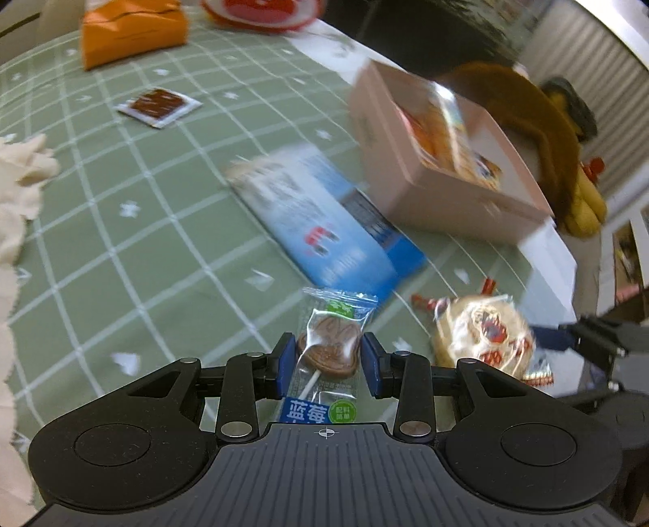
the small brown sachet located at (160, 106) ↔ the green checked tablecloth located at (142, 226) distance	15.1 cm.
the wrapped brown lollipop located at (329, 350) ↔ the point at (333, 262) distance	7.0 cm.
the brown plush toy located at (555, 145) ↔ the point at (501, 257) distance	53.4 cm.
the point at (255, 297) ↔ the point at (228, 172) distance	11.0 cm.
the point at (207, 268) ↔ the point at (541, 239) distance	43.3 cm.
